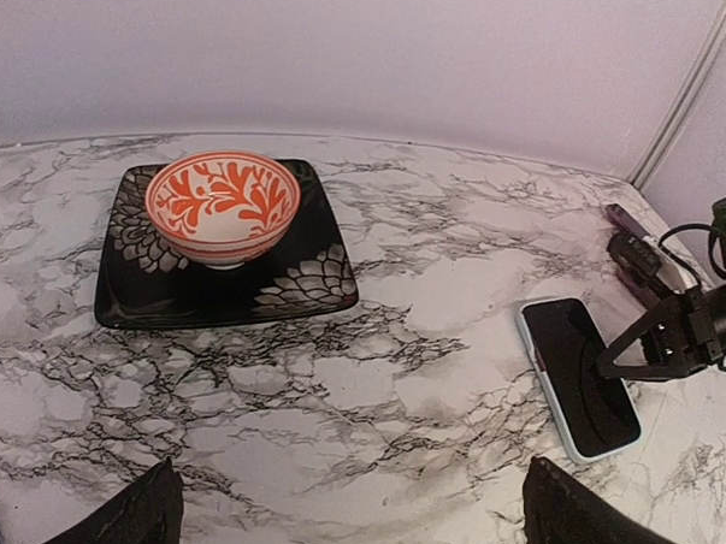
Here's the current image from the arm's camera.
- required lateral move for the black square plate seen at (152, 288): Left
- axial distance tip to the black square plate seen at (152, 288): 7 inches
- sideways alignment to the phone case seen at (570, 444): Right: 7 inches
- remaining stroke from the gripper tips to the phone case seen at (570, 444): 5 inches
